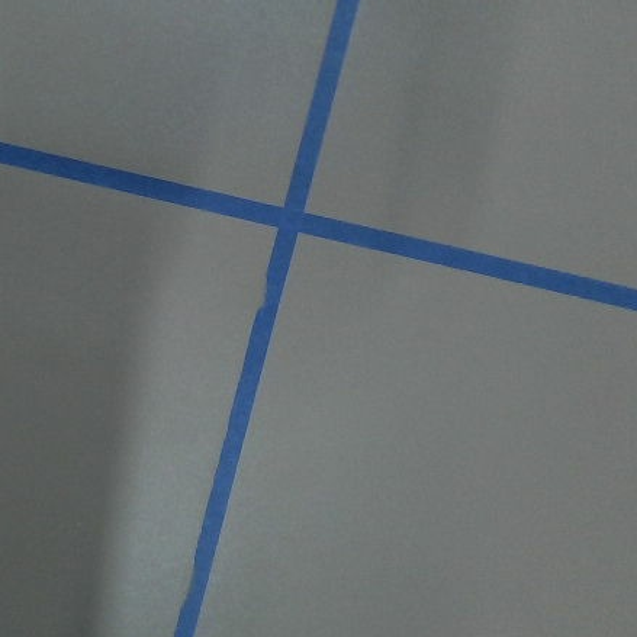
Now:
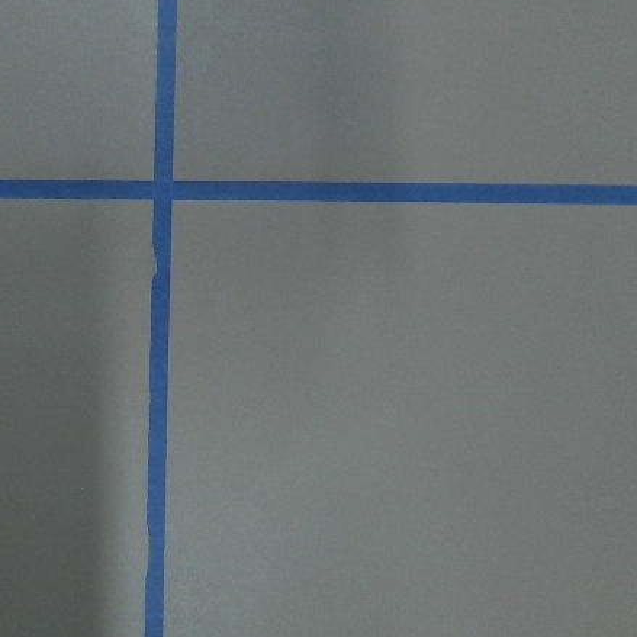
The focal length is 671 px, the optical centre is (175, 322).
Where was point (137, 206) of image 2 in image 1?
[256, 231]
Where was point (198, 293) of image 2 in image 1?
[301, 337]
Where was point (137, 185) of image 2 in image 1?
[261, 207]
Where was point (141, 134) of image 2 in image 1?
[281, 153]
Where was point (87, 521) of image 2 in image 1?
[133, 542]
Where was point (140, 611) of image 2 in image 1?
out of view
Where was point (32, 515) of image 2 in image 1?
[78, 523]
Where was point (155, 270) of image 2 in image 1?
[263, 302]
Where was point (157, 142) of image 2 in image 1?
[296, 166]
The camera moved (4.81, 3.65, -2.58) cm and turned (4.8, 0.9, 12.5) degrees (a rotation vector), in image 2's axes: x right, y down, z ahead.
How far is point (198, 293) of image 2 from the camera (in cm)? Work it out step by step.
In image 1: (301, 337)
Lens distortion: small
Corrected for the turn = (301, 337) rotated by (-4.8, -0.9, -12.5) degrees = (297, 366)
Parallax in x = 297 - 198 = 99 px
Pixels from centre = 297 - 175 = 122 px
Depth = (focal length * move right - pixels from centre * move ahead) / parallax = (671 * 4.81 - 122 * (-2.58)) / 99 = (3227.51 - (-314.76)) / 99 = 3542.27 / 99 = 35.8 cm
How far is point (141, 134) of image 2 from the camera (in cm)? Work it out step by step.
In image 1: (281, 153)
Lens distortion: small
Corrected for the turn = (281, 153) rotated by (-4.8, -0.9, -12.5) degrees = (236, 194)
Parallax in x = 236 - 141 = 95 px
Pixels from centre = 236 - 175 = 61 px
Depth = (focal length * move right - pixels from centre * move ahead) / parallax = (671 * 4.81 - 61 * (-2.58)) / 95 = (3227.51 - (-157.38)) / 95 = 3384.89 / 95 = 35.6 cm
